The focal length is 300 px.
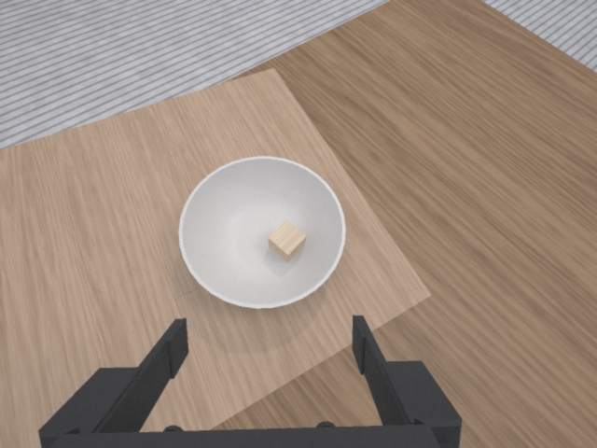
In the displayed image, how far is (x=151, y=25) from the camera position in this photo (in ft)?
4.564

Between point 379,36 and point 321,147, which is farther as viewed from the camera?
point 379,36

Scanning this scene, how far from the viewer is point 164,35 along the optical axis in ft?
4.490

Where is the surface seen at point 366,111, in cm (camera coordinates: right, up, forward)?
(9.7, 16.2, 42.6)

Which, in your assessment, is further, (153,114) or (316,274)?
(153,114)

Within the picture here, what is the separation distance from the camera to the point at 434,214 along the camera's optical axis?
364mm

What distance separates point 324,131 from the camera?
40.5cm

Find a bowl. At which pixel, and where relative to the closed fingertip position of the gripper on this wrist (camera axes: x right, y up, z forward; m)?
(243, 226), offset (-0.049, 0.046, 0.202)

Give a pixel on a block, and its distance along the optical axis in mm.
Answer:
[286, 241], 298 mm

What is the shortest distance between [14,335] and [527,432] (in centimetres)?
48.4

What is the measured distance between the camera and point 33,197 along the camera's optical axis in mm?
333

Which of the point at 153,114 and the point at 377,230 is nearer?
the point at 377,230

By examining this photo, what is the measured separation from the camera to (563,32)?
1.617 meters

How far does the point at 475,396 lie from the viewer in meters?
0.284

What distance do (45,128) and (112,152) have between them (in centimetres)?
107.1

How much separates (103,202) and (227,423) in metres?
0.267

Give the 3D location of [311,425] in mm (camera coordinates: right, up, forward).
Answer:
(11, -179, 264)

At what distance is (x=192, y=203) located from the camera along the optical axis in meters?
0.290

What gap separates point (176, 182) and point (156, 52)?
1.294 m
